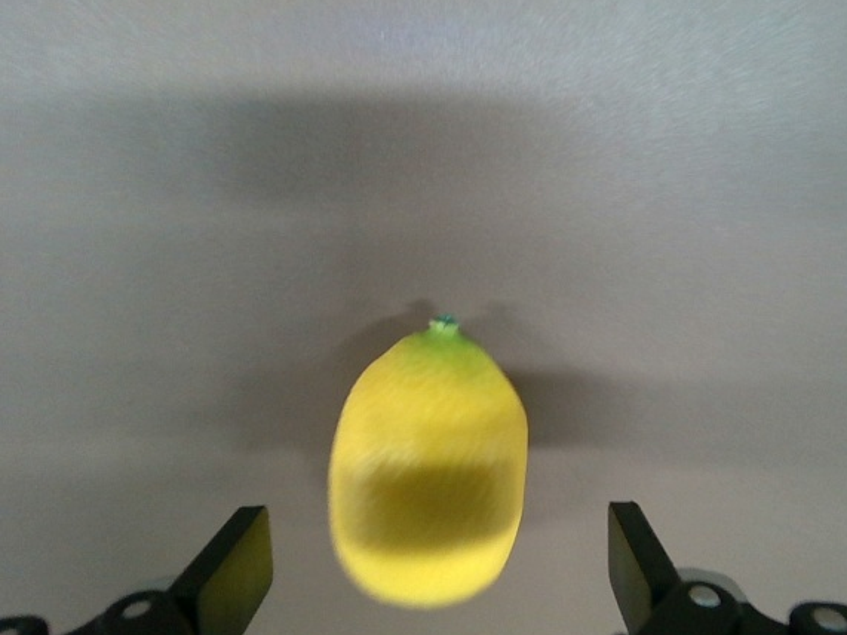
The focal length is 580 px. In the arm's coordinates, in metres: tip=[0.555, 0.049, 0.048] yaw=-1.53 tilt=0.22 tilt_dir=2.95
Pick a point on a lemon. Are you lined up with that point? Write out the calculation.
Lemon: at (430, 444)
Spot straight below the gripper: (440, 511)
Gap right in the picture ≈ -0.002 m
Gap up in the picture ≈ 0.025 m
Picture right, in the arm's axes = (cos(yaw), sin(yaw)) = (cos(-1.53), sin(-1.53)) = (0.041, -0.999)
Picture up, in the arm's axes = (-sin(yaw), cos(yaw)) = (0.999, 0.041)
Move = gap right * picture right + gap up * picture up = -0.002 * (0.041, -0.999) + 0.025 * (0.999, 0.041) = (0.025, 0.003) m
Target = tip + move = (0.555, 0.049) + (0.025, 0.003) = (0.580, 0.052) m
Length of the move = sqrt(0.025^2 + 0.003^2) = 0.025 m
Lined up (within 0.02 m)? 0.025 >= 0.02, so no
